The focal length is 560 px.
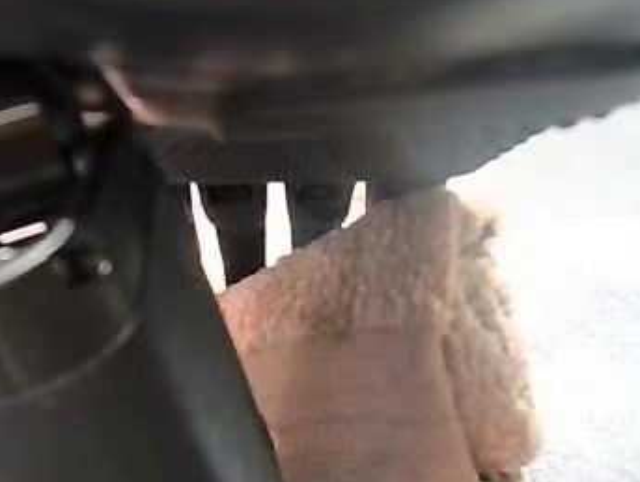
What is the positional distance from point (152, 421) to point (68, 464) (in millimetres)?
10

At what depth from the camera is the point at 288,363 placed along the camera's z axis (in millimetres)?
112

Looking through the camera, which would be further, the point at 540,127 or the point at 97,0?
the point at 540,127

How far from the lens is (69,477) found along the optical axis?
0.188ft

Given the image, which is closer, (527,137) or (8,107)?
(8,107)

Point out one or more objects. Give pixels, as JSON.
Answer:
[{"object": "cloth", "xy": [389, 365]}]

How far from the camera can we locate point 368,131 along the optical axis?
6.7 cm

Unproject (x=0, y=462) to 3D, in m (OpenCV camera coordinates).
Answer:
(-0.035, 0.024, 0.055)

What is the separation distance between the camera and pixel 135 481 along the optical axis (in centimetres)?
6.0

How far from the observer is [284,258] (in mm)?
119

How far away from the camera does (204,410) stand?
65mm

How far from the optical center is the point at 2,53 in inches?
2.11

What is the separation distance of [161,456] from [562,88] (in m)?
0.058

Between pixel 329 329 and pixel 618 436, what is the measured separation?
467 mm

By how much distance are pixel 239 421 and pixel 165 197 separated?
0.030 meters

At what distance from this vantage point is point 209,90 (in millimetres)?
59

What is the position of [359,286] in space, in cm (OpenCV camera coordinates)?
(0.8, 0.9, 11.4)

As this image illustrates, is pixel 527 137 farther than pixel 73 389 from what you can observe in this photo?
Yes
